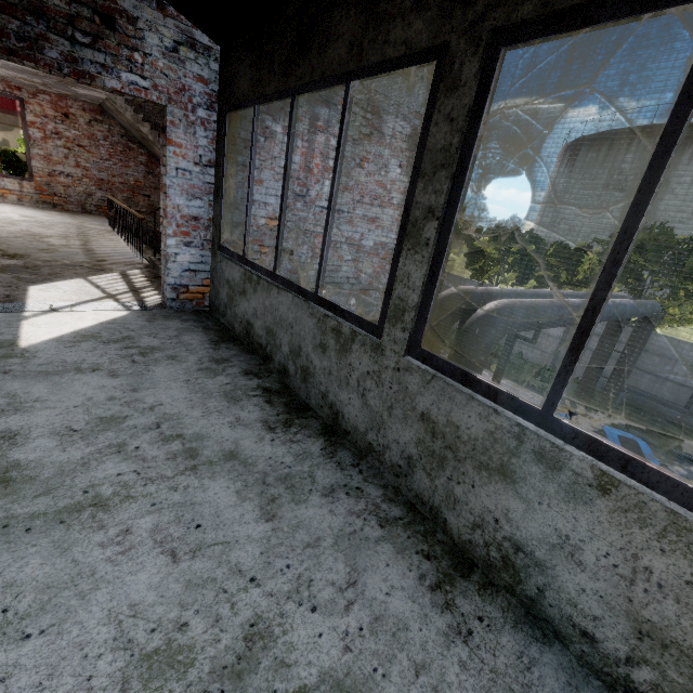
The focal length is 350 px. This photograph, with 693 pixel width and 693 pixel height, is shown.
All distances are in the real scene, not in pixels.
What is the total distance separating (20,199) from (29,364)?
1161 centimetres

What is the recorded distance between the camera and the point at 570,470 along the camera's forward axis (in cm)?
138

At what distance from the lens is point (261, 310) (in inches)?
135

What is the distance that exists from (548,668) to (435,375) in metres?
1.26

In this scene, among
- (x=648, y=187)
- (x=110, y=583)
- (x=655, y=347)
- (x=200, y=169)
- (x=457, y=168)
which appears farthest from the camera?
(x=655, y=347)

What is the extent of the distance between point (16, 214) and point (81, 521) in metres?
10.9

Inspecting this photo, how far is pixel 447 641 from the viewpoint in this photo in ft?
4.57

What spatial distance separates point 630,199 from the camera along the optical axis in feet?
212

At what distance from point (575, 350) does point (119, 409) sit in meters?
2.68

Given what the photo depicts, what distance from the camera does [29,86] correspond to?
957 centimetres

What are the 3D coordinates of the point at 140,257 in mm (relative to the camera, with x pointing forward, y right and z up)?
(6570, -3911, 1694)

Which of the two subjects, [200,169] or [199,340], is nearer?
[199,340]

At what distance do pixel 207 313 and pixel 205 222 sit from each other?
112cm

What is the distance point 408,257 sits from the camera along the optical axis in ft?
6.32

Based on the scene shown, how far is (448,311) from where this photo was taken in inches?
232

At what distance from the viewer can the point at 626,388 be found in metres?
15.8

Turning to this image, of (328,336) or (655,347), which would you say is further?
(655,347)

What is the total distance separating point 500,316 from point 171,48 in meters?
5.20

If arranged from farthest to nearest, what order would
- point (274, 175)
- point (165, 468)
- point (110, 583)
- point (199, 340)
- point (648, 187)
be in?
point (274, 175)
point (199, 340)
point (165, 468)
point (110, 583)
point (648, 187)

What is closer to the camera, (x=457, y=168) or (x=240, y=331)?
(x=457, y=168)

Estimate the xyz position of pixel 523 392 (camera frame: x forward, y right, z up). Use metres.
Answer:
(16.34, 8.35, -2.17)

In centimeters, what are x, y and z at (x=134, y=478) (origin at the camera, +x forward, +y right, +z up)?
(186, -114, -71)

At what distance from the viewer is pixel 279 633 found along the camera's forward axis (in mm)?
1312
